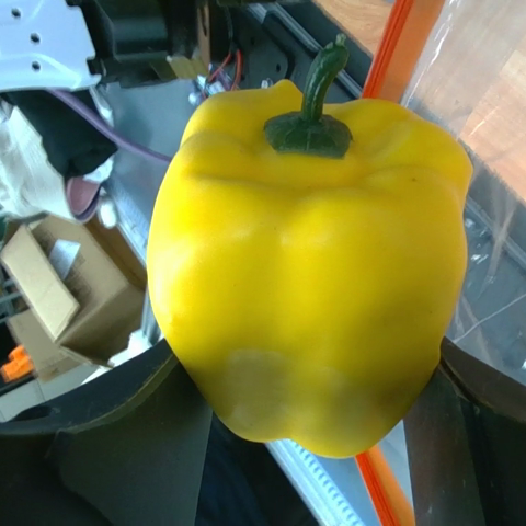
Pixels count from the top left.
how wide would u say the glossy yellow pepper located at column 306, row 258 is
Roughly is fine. 6 centimetres wide.
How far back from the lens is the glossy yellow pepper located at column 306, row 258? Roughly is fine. About 8 centimetres from the camera.
